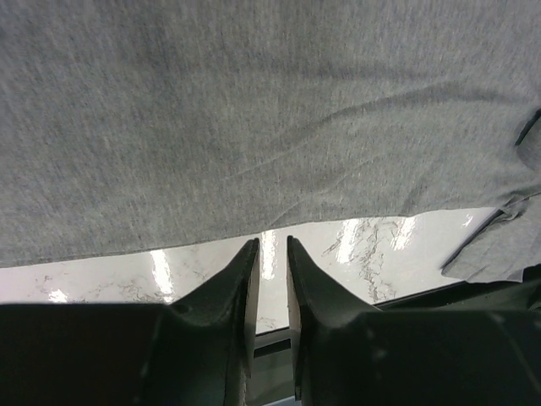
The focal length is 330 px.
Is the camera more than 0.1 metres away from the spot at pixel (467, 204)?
Yes
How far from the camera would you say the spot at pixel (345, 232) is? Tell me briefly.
That's 0.239 metres.
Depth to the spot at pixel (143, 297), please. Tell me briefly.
Roughly 0.220 metres from the viewpoint.
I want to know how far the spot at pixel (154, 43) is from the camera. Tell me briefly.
0.128 metres from the camera.
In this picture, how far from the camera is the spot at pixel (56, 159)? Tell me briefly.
Around 0.145 metres.
